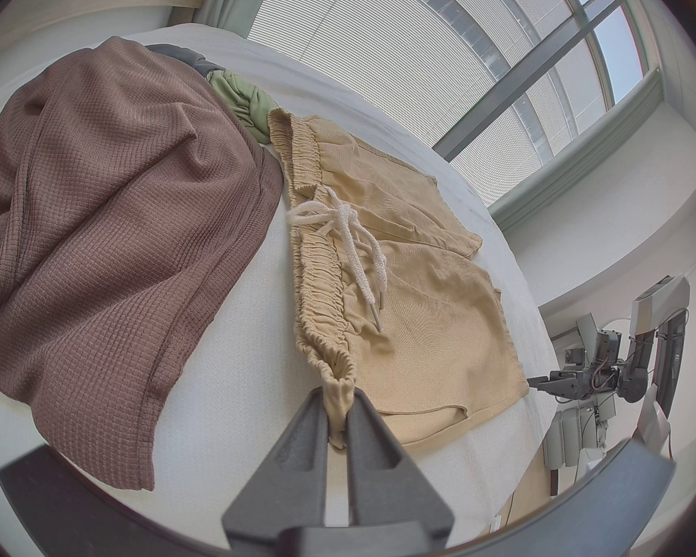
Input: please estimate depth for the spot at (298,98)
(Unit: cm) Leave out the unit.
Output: 34.7
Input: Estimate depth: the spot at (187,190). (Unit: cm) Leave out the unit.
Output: 10.3
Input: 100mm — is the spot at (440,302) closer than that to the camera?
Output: No.
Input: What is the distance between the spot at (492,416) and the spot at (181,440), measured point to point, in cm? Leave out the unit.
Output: 32.0
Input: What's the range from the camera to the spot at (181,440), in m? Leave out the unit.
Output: 0.069
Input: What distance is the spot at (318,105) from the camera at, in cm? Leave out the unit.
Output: 38.0
